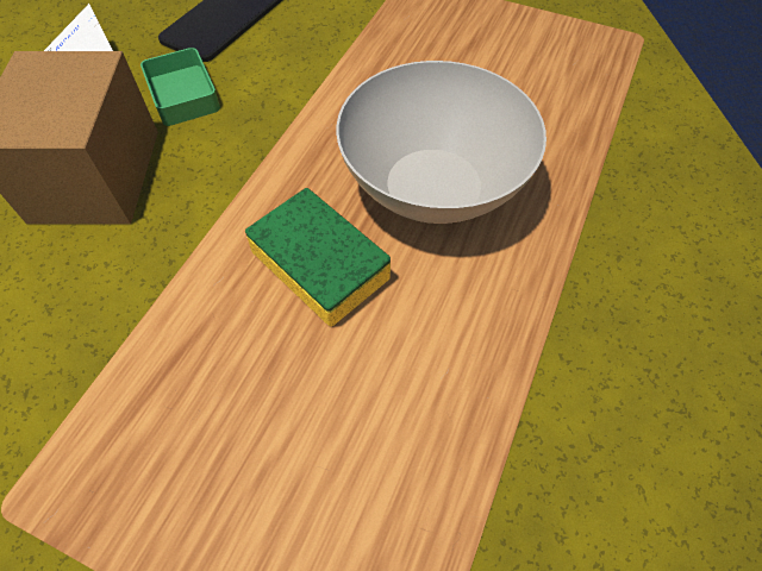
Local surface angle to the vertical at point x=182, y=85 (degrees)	90°
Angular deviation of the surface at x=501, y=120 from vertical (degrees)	30°
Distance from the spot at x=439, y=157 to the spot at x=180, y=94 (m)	0.279 metres
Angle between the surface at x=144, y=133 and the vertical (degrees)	0°
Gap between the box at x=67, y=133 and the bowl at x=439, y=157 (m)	0.183 metres
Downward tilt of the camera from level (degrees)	58°
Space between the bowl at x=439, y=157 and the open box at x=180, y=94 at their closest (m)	0.158 metres
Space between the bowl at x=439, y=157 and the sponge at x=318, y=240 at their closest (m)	0.027 metres
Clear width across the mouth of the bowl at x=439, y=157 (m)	0.166 metres
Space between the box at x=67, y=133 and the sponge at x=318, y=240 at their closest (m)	0.114 metres
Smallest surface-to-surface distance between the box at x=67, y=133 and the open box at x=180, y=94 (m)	0.011 metres
